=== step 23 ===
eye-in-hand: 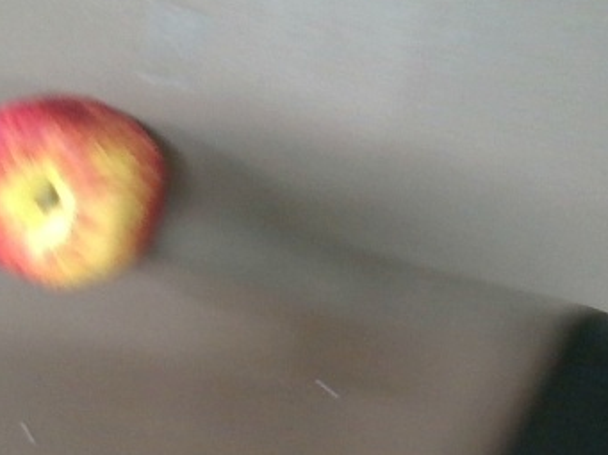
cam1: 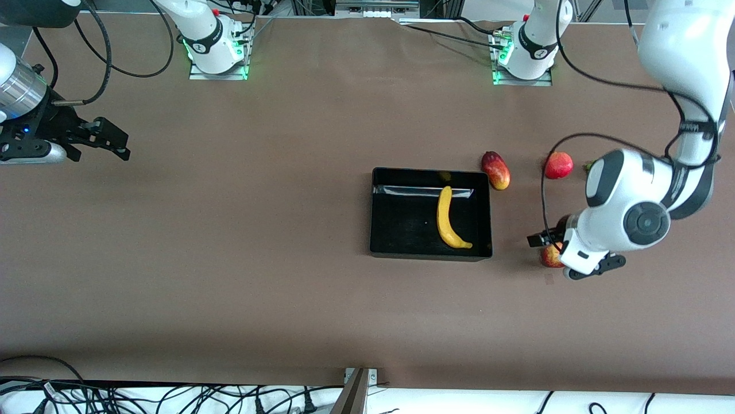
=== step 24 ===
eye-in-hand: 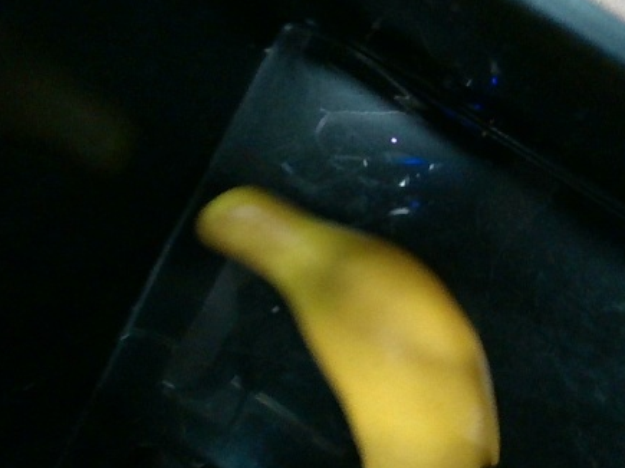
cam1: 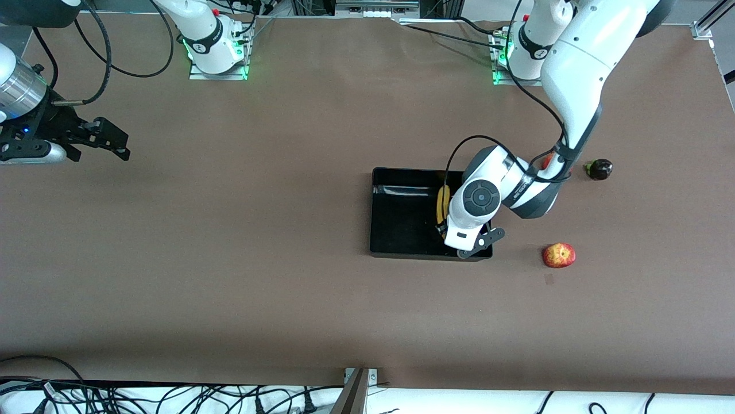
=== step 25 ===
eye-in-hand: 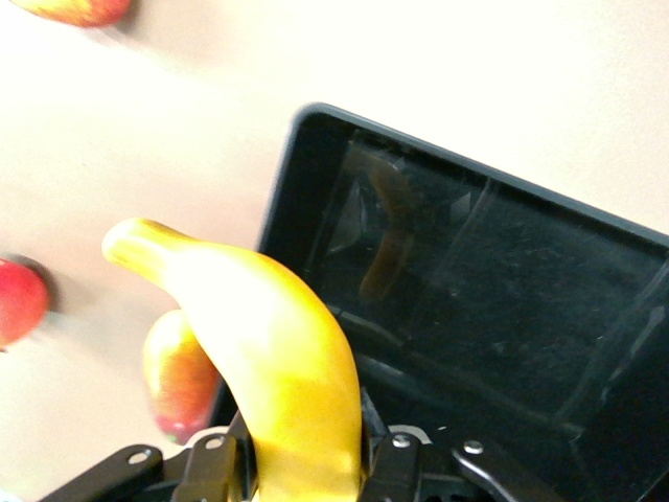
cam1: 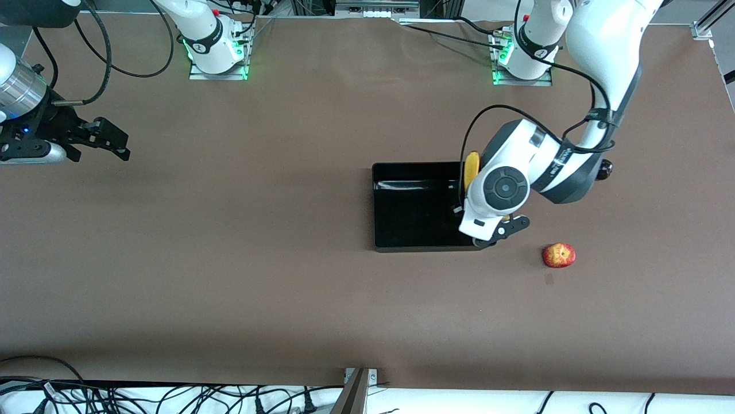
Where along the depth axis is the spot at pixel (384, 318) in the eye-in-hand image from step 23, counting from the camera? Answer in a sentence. The spot at pixel (384, 318) in the eye-in-hand image from step 23 appears at a camera distance of 29.8cm.
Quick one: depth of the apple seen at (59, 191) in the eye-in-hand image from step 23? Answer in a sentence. Measured from the camera, the apple seen at (59, 191) in the eye-in-hand image from step 23 is 22.9cm away.
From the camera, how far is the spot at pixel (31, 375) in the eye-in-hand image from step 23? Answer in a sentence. The camera is separated from the spot at pixel (31, 375) in the eye-in-hand image from step 23 by 30.6cm.
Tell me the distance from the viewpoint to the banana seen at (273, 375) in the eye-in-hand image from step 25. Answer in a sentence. From the lens, the banana seen at (273, 375) in the eye-in-hand image from step 25 is about 11.4cm away.
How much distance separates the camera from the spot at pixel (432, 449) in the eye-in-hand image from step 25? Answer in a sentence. The spot at pixel (432, 449) in the eye-in-hand image from step 25 lies at roughly 11.8cm from the camera.
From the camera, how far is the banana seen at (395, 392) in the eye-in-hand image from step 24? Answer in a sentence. From the lens, the banana seen at (395, 392) in the eye-in-hand image from step 24 is about 12.3cm away.
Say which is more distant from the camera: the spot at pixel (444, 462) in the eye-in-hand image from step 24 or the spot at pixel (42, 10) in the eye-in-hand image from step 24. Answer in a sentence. Between the spot at pixel (42, 10) in the eye-in-hand image from step 24 and the spot at pixel (444, 462) in the eye-in-hand image from step 24, the one that lies farther from the camera is the spot at pixel (444, 462) in the eye-in-hand image from step 24.
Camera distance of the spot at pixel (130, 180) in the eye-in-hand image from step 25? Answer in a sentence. The estimated depth of the spot at pixel (130, 180) in the eye-in-hand image from step 25 from the camera is 31.8cm.
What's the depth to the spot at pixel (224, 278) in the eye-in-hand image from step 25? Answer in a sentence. Seen from the camera, the spot at pixel (224, 278) in the eye-in-hand image from step 25 lies at a depth of 12.4cm.
